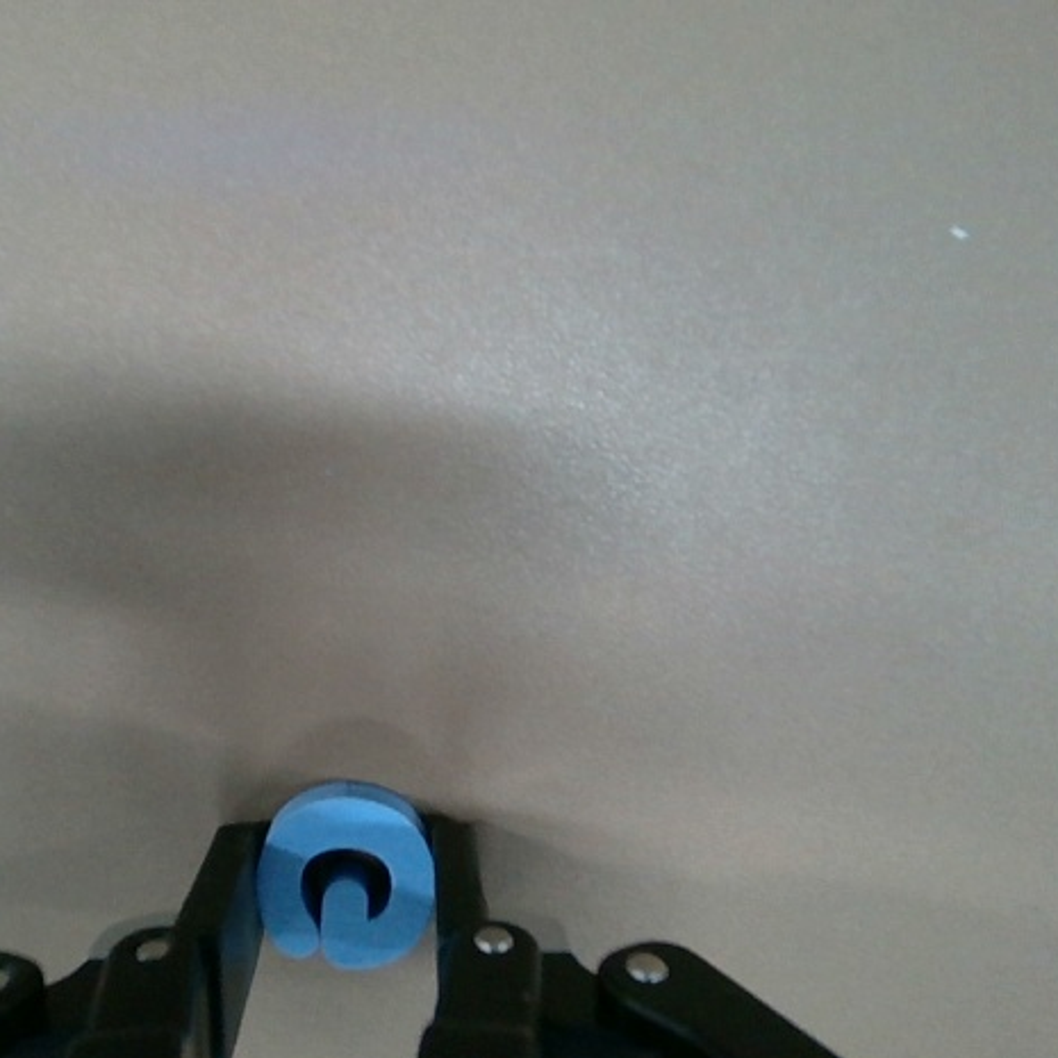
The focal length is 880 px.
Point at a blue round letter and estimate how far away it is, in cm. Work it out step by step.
Pixel: (340, 874)
Endpoints: (345, 781), (345, 970)
Apparent size = 970 - 781 = 189 px
True size ≈ 3.2 cm
Depth = focal length · true size / apparent size = 880 · 3.2 / 189 = 14.9 cm
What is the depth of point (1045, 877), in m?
0.158
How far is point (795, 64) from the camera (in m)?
0.140
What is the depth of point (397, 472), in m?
0.147
